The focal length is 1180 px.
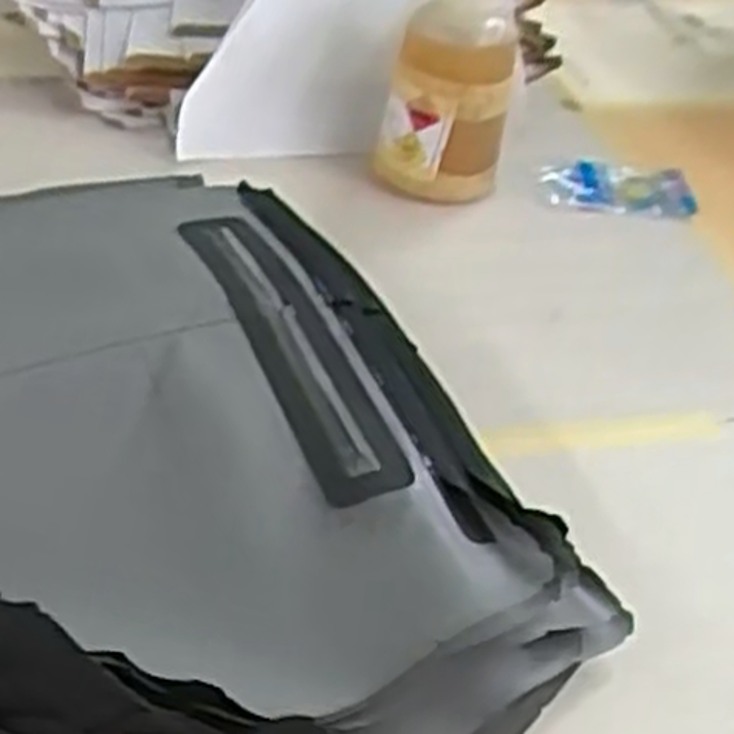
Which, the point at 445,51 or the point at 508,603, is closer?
the point at 508,603

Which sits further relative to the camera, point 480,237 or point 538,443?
point 480,237

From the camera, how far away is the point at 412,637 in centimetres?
33.3

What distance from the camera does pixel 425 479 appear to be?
0.365 m

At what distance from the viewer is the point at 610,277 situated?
0.587 meters

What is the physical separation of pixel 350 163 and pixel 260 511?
34.8cm

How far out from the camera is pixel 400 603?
13.37 inches

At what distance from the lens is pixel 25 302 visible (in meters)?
0.443

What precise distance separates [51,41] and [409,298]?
27.6cm

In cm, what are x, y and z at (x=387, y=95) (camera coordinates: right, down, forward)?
(1.1, -14.5, 64.2)

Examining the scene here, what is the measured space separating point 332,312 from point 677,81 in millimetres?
477

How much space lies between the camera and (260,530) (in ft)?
1.174

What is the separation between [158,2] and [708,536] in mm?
449

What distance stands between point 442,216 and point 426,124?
48mm

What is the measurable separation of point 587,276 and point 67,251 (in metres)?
0.256

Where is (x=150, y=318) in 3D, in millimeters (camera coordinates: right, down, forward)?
(-77, -17, 416)

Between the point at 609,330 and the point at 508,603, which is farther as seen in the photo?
the point at 609,330

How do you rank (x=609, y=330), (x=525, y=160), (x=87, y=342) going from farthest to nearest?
(x=525, y=160) > (x=609, y=330) > (x=87, y=342)

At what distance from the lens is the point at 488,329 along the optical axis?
1.781ft

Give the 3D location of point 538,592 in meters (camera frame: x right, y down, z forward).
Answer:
(0.049, 0.065, 0.340)

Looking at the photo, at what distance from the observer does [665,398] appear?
518mm

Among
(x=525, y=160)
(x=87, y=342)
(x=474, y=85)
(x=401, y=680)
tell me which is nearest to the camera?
(x=401, y=680)

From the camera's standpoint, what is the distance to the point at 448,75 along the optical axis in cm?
62.5
